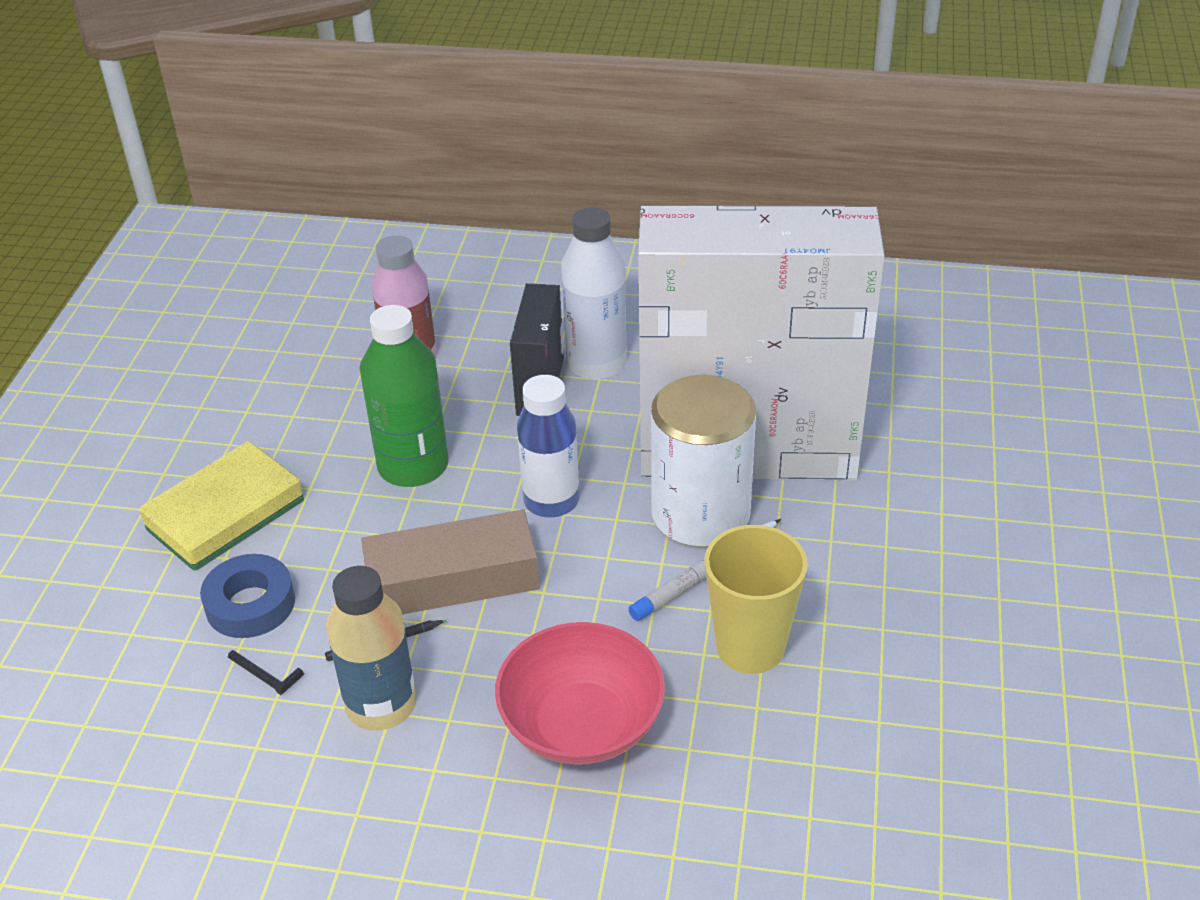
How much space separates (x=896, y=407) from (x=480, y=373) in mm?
345

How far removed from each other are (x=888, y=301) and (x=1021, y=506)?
0.870 feet

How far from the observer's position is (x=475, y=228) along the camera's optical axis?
1.418 metres

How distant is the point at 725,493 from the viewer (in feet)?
3.496

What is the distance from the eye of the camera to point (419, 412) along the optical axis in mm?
1113

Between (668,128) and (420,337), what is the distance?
0.378 m

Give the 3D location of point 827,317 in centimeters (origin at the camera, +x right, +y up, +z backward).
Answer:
(15.9, 9.3, -104.6)

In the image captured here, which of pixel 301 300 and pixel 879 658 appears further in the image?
pixel 301 300

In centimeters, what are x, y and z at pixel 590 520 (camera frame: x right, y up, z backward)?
(-0.7, -5.3, -112.7)

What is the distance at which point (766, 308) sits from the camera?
1.043 m

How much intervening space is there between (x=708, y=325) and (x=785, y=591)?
0.209m

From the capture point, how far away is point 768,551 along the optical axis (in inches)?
39.56

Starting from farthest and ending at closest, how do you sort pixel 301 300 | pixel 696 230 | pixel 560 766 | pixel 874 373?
1. pixel 301 300
2. pixel 874 373
3. pixel 696 230
4. pixel 560 766

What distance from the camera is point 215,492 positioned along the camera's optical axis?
1.126m

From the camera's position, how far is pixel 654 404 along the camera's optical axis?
3.471 feet

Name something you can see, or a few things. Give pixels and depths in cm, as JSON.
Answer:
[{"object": "bottle", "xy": [594, 297], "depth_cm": 119.2}]

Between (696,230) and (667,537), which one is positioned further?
(667,537)

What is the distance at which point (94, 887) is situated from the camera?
0.908m
